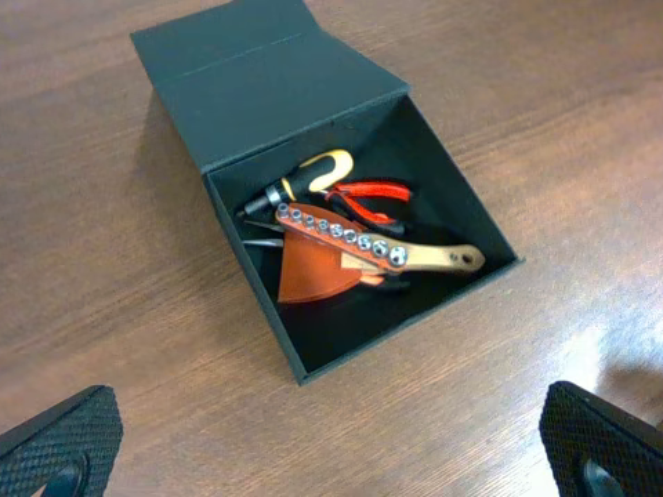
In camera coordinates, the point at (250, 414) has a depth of 38 cm.
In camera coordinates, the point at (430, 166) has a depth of 42 cm.
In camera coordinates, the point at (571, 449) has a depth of 8 cm.
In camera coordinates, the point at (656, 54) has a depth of 56 cm.
